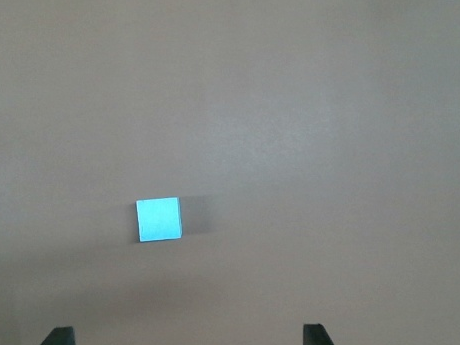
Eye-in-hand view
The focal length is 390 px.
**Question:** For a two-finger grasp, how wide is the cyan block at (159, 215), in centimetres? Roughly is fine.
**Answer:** 6 centimetres

